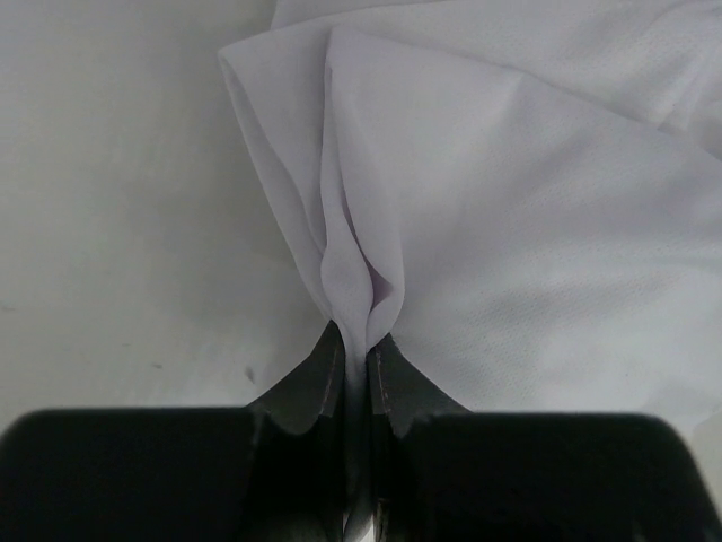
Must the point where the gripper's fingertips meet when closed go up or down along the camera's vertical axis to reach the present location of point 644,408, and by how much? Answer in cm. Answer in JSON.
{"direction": "down", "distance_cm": 3.9}

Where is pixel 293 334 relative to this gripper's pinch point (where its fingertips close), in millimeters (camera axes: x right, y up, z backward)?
(-24, -4, -14)

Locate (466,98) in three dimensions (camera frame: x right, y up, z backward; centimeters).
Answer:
(3.3, 5.8, -14.2)

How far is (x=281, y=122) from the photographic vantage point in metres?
0.14

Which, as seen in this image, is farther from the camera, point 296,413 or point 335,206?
point 335,206

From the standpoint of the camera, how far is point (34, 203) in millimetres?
138

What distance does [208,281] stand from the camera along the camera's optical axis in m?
0.15

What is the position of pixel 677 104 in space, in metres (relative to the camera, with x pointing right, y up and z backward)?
(0.110, 0.061, -0.153)

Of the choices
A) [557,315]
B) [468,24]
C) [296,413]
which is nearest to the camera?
[296,413]

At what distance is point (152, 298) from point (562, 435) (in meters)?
0.15

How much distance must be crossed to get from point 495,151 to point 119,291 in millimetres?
137

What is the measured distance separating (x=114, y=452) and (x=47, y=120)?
5.55 inches

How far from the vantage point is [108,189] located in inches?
5.51

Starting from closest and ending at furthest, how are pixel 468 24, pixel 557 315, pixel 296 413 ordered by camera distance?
pixel 296 413, pixel 468 24, pixel 557 315

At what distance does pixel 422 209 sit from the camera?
151mm

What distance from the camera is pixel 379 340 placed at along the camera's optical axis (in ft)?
0.39

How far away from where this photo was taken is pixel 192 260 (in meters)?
0.15

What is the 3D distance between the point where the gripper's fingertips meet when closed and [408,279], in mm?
25

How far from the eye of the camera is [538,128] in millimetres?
148

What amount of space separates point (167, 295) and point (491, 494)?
0.477 feet

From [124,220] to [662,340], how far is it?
0.20m

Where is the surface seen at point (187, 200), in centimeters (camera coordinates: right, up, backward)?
(-5.8, 2.5, -14.4)

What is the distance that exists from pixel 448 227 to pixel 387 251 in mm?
26

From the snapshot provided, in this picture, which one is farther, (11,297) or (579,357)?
(579,357)

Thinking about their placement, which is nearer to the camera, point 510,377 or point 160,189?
point 160,189

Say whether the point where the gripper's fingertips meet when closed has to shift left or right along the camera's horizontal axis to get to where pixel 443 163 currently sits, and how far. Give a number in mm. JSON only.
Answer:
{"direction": "right", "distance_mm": 29}

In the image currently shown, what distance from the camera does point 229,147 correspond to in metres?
0.14
